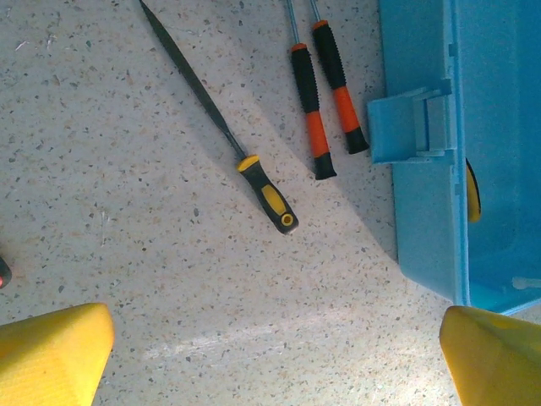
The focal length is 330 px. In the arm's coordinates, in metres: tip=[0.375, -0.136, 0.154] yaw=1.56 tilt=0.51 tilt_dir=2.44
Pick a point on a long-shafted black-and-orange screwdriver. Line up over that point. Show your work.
Long-shafted black-and-orange screwdriver: at (324, 38)
Going straight down, the gripper lands at: (207, 236)
Gap right in the image ~ 0.080 m
Gap up in the image ~ 0.136 m
Image right, in the arm's axes = (cos(yaw), sin(yaw)) = (cos(1.56), sin(1.56)) = (0.011, 1.000)
Image up, in the arm's axes = (-sin(yaw), cos(yaw)) = (-1.000, 0.011)
Move = gap right * image right + gap up * image up = 0.080 * (0.011, 1.000) + 0.136 * (-1.000, 0.011) = (-0.135, 0.081) m
New position = tip + move = (0.375, -0.136) + (-0.135, 0.081) = (0.240, -0.055) m
Distance to move = sqrt((-0.135)**2 + 0.081**2) = 0.157 m
Lined up to begin with (within 0.02 m)? 0.157 >= 0.02, so no
